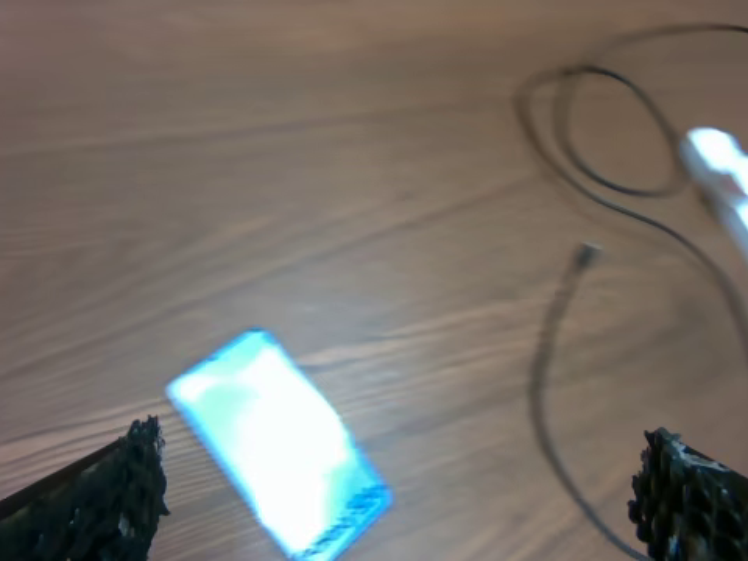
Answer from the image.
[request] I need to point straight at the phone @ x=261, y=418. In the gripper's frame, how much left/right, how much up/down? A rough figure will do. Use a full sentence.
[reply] To center the phone @ x=261, y=418 on the tool axis, the gripper moves 10 centimetres to the left and 17 centimetres down.
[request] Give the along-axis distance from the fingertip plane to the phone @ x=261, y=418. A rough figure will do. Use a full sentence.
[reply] In the pointing direction, the distance still to close between the jaws and the phone @ x=261, y=418 is 20 centimetres.
